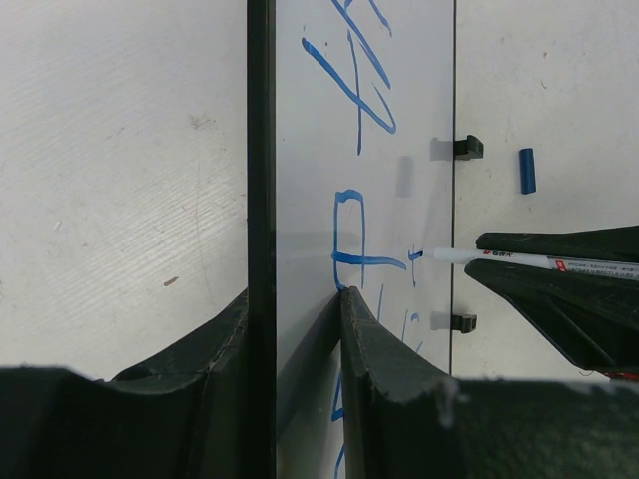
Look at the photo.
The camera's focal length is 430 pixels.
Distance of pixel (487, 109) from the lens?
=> ~395 mm
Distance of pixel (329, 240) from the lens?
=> ~136 mm
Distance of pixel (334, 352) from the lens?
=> ~140 mm
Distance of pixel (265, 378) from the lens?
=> ~104 mm
